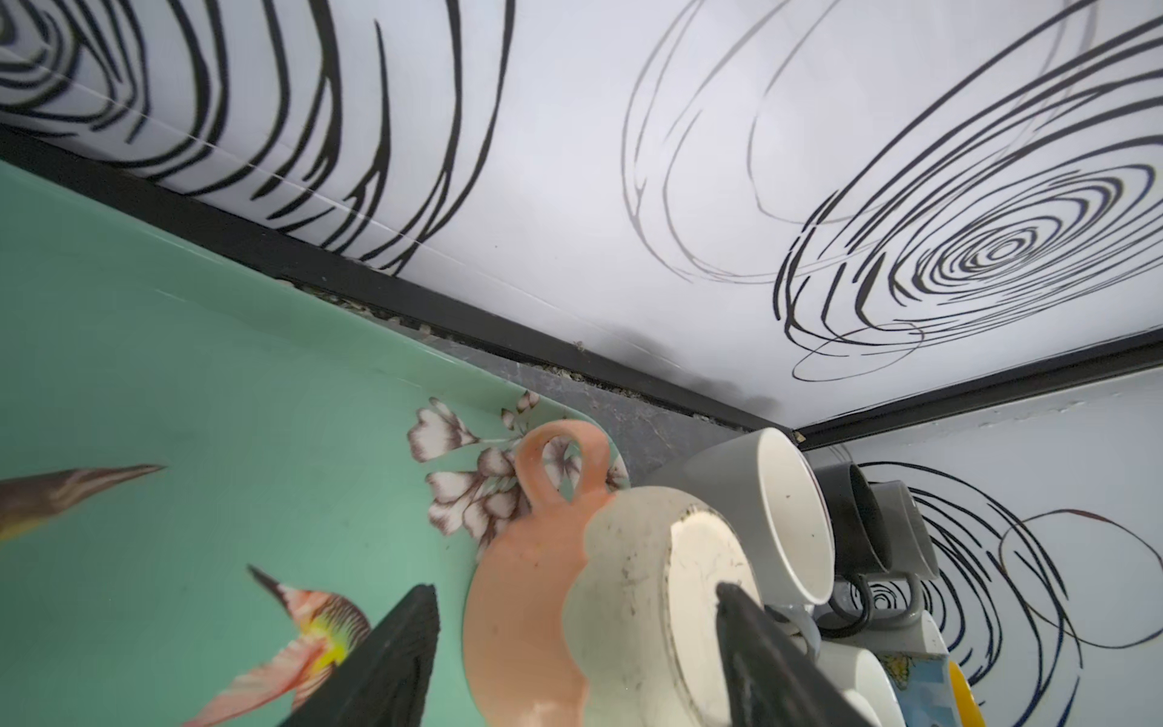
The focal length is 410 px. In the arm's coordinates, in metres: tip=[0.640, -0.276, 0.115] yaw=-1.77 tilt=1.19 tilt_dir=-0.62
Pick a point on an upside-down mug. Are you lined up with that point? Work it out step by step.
Upside-down mug: pixel (566, 603)
Spot straight below the gripper: (395, 611)
Gap right in the picture ≈ 0.026 m
Gap up in the picture ≈ 0.001 m
Picture right, in the arm's axes = (cos(yaw), sin(yaw)) = (cos(-1.77), sin(-1.77)) = (-0.198, -0.980)
Picture up, in the arm's axes = (-sin(yaw), cos(yaw)) = (0.980, -0.198)
Move = gap right × picture right + gap up × picture up = 0.026 × (-0.198, -0.980) + 0.001 × (0.980, -0.198) = (-0.004, -0.026) m
Goal = tip + move = (0.640, -0.276) + (-0.004, -0.026) = (0.636, -0.302) m
Length of the move = √((-0.004)² + (-0.026)²) = 0.026 m
Lined up (within 0.02 m)? 0.026 ≥ 0.02, so no
